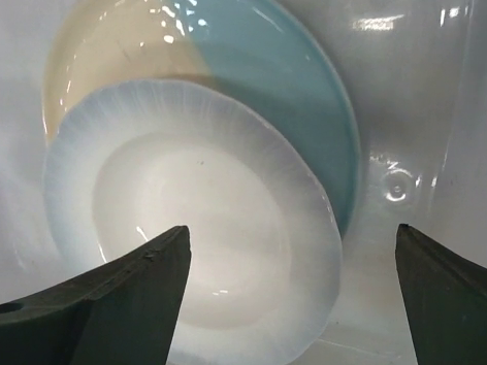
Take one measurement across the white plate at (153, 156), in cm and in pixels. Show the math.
Actual size ≈ 17.5 cm
Opposite edges: (73, 107), (320, 332)
Size in the image = √((320 - 73)² + (332 - 107)²) = 334 px
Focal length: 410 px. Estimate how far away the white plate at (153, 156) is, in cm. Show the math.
Depth = focal length × actual size / size in the image = 410 × 17.5 / 334 = 21.5 cm
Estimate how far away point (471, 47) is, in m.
0.191
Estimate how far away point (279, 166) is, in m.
0.190
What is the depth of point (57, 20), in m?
0.249
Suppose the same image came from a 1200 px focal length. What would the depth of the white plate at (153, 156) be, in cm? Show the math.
Depth = focal length × actual size / size in the image = 1200 × 17.5 / 334 = 62.9 cm
